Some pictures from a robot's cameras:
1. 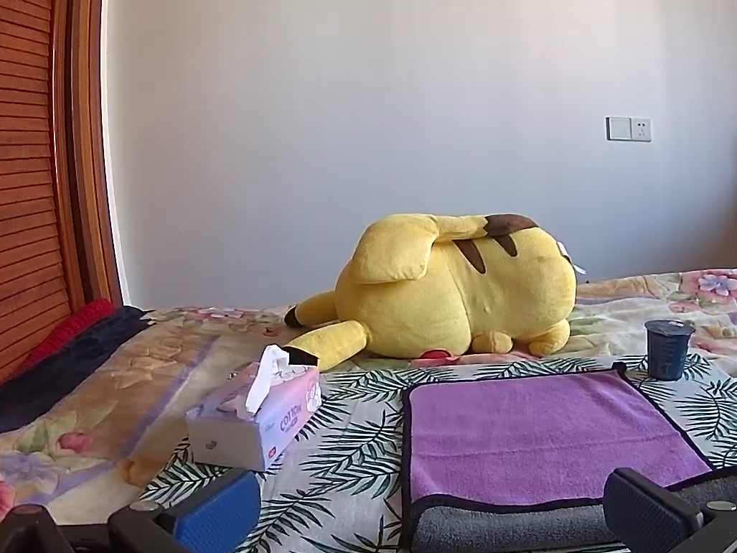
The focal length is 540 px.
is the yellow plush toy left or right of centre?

Right.

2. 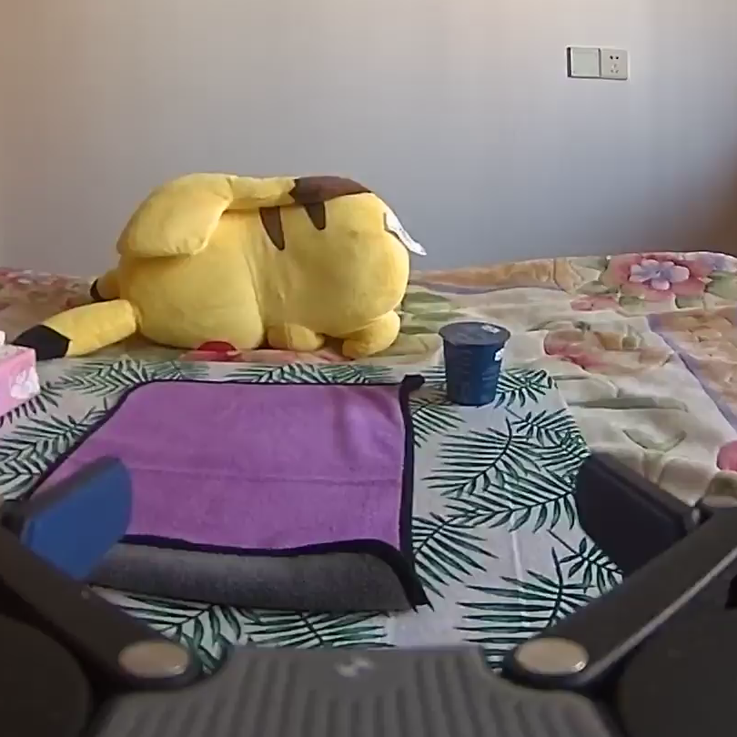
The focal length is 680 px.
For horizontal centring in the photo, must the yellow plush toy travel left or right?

Right.

